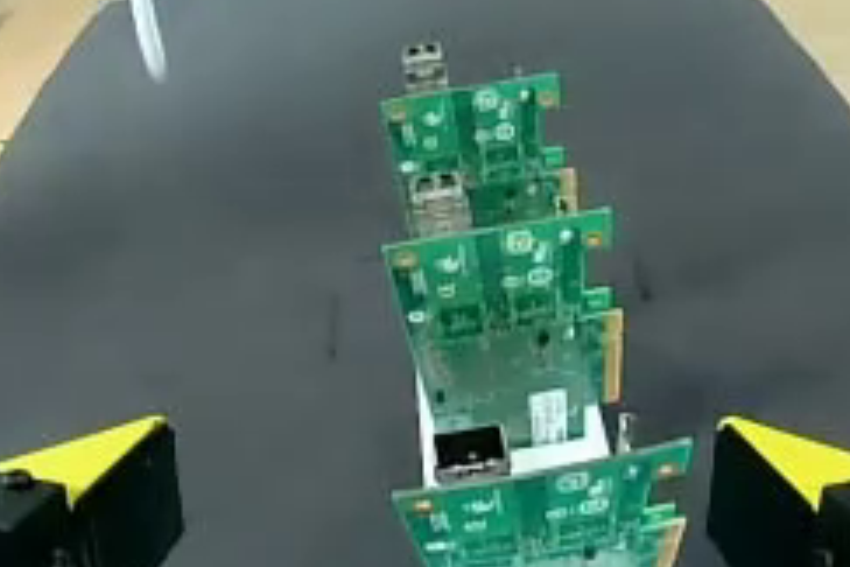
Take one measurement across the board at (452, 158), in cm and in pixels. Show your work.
Actual size ≈ 5.8 cm
Edge pixels: (397, 167), (549, 144)
Size in pixels = √((549 − 397)² + (167 − 144)²) = 154 px
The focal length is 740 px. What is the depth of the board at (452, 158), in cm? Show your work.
Depth = focal length × actual size ÷ size in pixels = 740 × 5.8 ÷ 154 = 27.9 cm
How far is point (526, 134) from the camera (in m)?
0.275
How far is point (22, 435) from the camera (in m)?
0.336
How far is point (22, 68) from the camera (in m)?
2.539
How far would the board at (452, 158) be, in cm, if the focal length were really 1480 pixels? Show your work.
Depth = focal length × actual size ÷ size in pixels = 1480 × 5.8 ÷ 154 = 55.7 cm
